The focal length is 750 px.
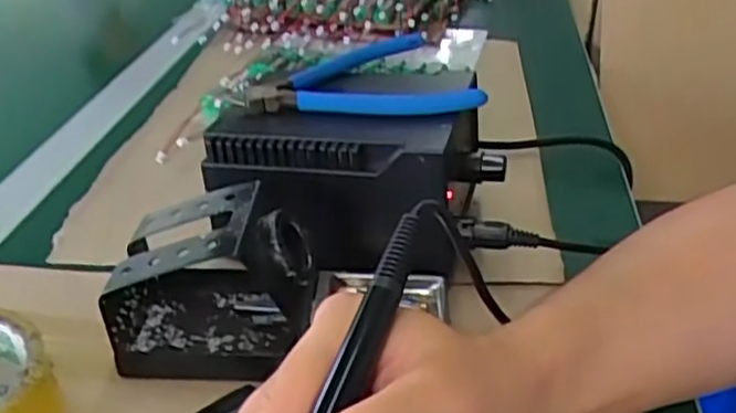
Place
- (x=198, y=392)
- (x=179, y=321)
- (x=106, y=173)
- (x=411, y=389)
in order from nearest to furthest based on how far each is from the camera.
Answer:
(x=411, y=389) < (x=198, y=392) < (x=179, y=321) < (x=106, y=173)

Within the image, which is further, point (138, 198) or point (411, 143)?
point (138, 198)

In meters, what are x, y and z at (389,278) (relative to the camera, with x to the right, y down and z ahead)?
(0.008, 0.025, 0.263)

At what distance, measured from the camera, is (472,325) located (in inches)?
17.27

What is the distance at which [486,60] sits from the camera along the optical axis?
2.559 ft

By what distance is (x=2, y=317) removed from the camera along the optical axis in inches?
13.11

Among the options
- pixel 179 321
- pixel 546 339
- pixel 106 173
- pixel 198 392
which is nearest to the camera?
pixel 546 339

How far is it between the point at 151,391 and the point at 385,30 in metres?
0.494

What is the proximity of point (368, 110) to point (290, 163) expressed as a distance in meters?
0.057

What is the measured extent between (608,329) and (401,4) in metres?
0.526

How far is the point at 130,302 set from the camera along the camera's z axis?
378 millimetres

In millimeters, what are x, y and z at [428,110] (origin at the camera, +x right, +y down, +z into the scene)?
(34, -53, 419)

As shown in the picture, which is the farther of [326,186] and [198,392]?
[326,186]

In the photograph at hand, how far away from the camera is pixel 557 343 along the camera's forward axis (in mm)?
291

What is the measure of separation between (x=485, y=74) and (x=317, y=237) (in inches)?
17.38

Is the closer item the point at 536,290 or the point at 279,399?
the point at 279,399

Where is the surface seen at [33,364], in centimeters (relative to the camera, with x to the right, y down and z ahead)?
(-13.5, 6.4, 30.3)

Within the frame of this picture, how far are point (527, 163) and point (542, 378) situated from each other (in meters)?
0.281

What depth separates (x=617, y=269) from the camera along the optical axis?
33.8 cm

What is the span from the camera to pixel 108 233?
517 millimetres

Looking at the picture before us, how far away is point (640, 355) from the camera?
0.307 meters

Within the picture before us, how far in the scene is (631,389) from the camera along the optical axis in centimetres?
30.8

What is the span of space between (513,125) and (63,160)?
618 millimetres
